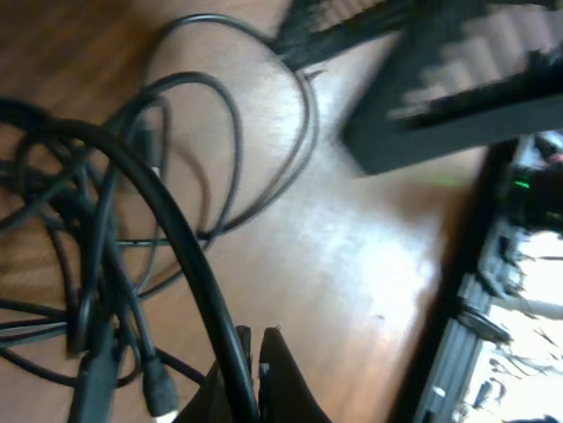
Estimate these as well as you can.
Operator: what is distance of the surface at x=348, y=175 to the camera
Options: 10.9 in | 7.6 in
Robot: 10.9 in
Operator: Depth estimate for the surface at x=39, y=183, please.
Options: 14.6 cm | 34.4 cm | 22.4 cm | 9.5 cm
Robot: 14.6 cm
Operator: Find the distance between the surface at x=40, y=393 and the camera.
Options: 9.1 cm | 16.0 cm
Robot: 16.0 cm
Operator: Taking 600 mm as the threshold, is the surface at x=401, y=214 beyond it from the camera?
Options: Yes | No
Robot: No
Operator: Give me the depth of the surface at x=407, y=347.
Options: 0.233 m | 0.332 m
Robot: 0.332 m
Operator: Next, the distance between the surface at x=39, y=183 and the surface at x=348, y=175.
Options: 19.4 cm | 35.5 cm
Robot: 19.4 cm
